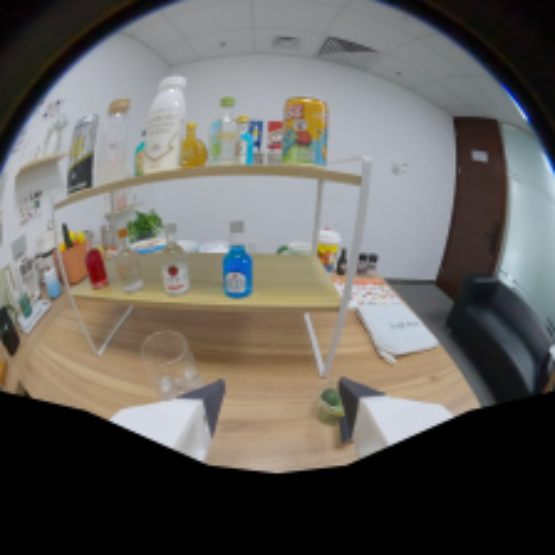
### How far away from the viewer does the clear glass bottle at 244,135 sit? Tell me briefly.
28.5 centimeters.

